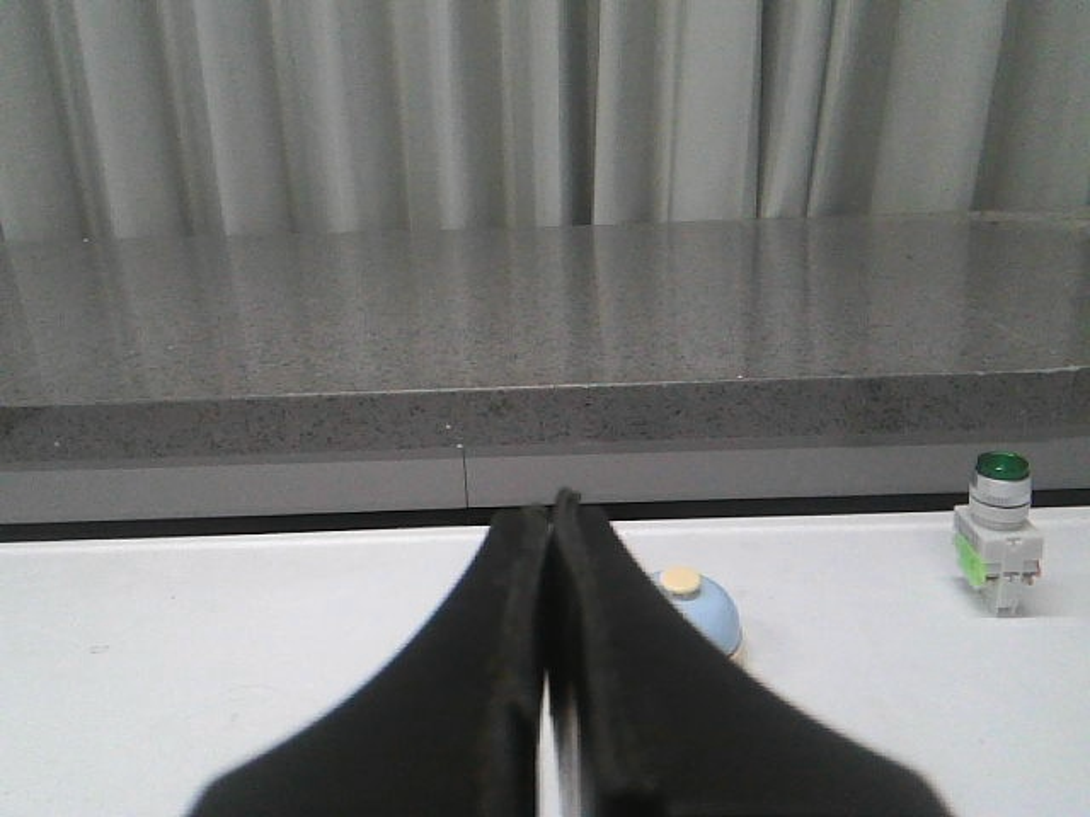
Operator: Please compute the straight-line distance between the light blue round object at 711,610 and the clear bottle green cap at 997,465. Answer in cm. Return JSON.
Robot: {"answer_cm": 16.5}
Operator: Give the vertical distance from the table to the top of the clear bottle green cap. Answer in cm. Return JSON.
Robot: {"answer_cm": 8.2}
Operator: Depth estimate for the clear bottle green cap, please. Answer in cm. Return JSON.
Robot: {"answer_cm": 42.5}
